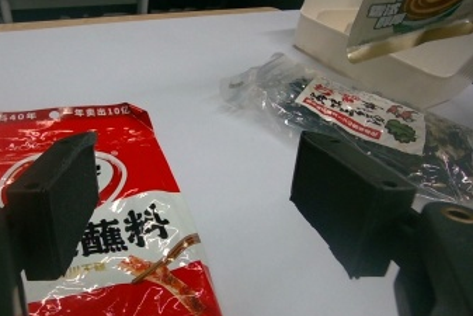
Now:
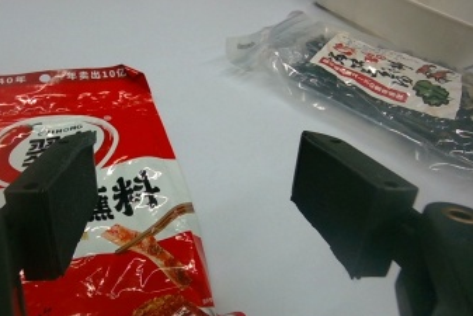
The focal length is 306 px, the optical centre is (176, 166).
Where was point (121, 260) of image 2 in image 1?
[138, 290]
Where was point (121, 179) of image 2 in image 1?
[132, 211]
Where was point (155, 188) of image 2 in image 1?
[164, 221]
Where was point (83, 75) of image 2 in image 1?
[90, 112]
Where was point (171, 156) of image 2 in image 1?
[176, 190]
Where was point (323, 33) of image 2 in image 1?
[304, 74]
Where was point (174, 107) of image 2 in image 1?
[175, 142]
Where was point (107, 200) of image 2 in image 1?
[120, 232]
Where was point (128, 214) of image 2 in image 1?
[140, 245]
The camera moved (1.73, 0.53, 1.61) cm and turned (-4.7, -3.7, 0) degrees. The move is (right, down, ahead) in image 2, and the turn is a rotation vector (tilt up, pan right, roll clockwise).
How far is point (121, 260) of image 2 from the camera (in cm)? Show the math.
Match in image 1: (138, 290)
Lens distortion: small
Without the rotation = (138, 290) rotated by (4.7, 3.7, 0) degrees = (159, 261)
Parallax in x = 159 - 121 = 38 px
Pixels from centre = 159 - 176 = -17 px
Depth = (focal length * move right - pixels from centre * move ahead) / parallax = (306 * 1.73 - (-17) * 1.61) / 38 = (529.38 - (-27.37)) / 38 = 556.75 / 38 = 14.7 cm
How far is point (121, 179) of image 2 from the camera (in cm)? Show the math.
Match in image 1: (132, 211)
Lens distortion: small
Without the rotation = (132, 211) rotated by (4.7, 3.7, 0) degrees = (152, 185)
Parallax in x = 152 - 121 = 31 px
Pixels from centre = 152 - 176 = -24 px
Depth = (focal length * move right - pixels from centre * move ahead) / parallax = (306 * 1.73 - (-24) * 1.61) / 31 = (529.38 - (-38.64)) / 31 = 568.02 / 31 = 18.3 cm
